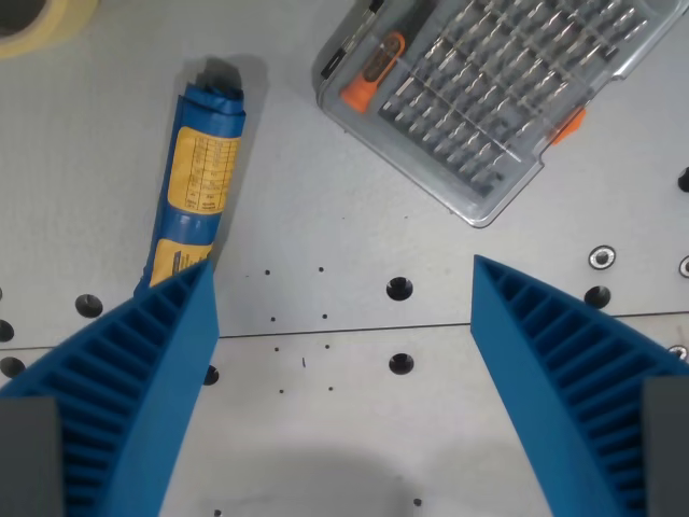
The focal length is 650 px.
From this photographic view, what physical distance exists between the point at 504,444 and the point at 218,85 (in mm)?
336

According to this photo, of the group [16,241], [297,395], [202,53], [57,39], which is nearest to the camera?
[57,39]

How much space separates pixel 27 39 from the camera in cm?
32.4

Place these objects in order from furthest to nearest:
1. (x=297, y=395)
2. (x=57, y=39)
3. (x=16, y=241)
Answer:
(x=297, y=395) → (x=16, y=241) → (x=57, y=39)

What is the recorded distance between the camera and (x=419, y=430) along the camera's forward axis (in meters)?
0.498

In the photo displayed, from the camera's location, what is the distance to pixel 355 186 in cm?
41.2

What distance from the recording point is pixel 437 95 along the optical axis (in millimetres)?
372

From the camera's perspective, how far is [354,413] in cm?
49.1

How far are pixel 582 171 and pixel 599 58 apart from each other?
72mm

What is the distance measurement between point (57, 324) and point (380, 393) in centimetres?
23.3

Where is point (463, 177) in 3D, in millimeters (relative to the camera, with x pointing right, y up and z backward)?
(70, 53, -395)

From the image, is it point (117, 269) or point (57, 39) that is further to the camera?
point (117, 269)

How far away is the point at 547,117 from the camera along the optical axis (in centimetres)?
37.9

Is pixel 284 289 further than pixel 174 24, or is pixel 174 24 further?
pixel 284 289

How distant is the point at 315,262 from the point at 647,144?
0.721ft

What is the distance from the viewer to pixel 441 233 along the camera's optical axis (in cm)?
42.7

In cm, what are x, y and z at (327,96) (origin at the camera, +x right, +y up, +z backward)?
(-1.1, 9.6, -37.1)

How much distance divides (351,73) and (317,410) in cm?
25.1

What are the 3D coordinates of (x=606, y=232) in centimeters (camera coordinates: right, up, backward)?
(16.9, 2.2, -42.9)

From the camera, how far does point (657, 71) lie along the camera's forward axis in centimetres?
38.3

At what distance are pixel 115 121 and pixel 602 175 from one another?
0.984ft

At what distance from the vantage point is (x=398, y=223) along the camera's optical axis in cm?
42.3

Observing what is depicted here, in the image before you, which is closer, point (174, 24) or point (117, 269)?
point (174, 24)
